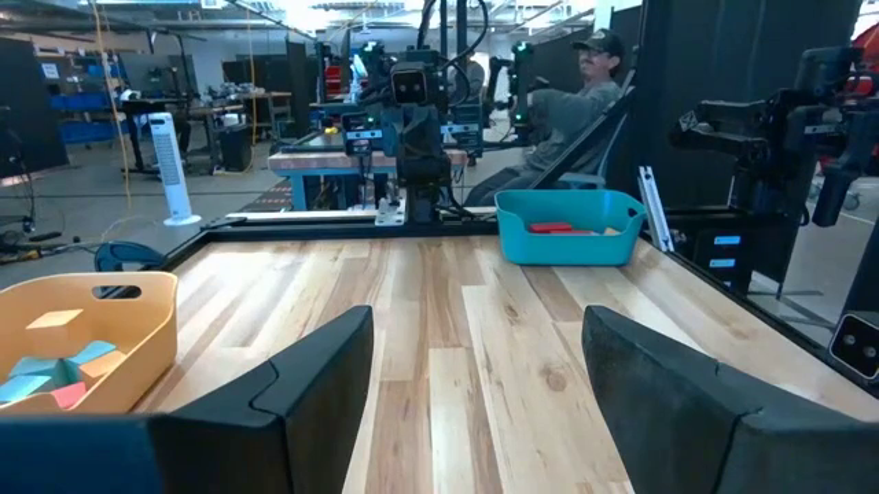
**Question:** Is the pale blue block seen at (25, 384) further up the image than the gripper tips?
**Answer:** no

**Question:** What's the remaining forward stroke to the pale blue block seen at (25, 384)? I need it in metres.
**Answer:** 0.183

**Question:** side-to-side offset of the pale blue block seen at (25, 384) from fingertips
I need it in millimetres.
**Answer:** 328 left

